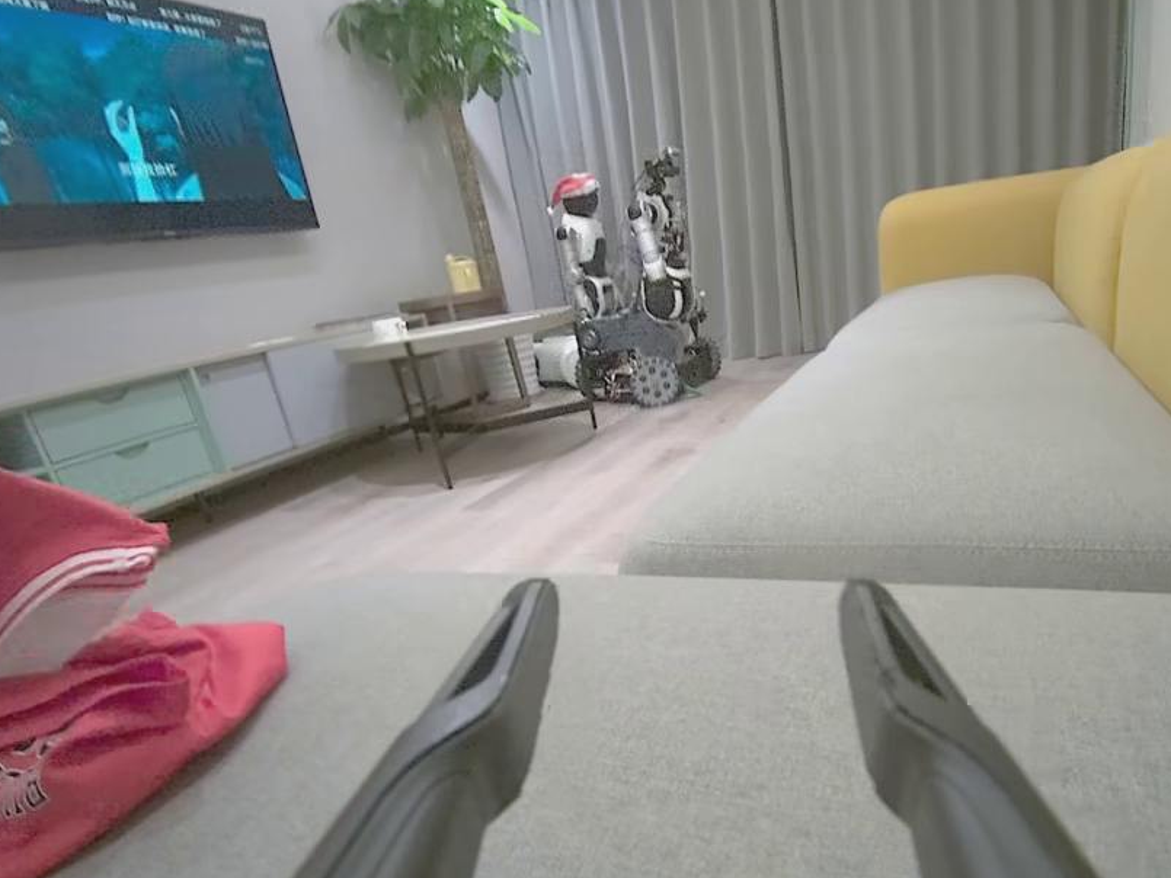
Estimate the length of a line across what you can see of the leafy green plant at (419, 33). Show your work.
Actual size ≈ 72.6 cm
Edge pixels: (348, 50), (518, 11)
Apparent size = sqrt((518 - 348)^2 + (50 - 11)^2) = 174 px
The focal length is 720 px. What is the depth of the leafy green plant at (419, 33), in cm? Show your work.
Depth = focal length * actual size / apparent size = 720 * 72.6 / 174 = 300.4 cm
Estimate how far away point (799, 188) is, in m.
3.421
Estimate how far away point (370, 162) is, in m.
2.976
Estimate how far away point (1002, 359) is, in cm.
108.8
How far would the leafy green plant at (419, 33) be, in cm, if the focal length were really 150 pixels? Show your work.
Depth = focal length * actual size / apparent size = 150 * 72.6 / 174 = 62.6 cm
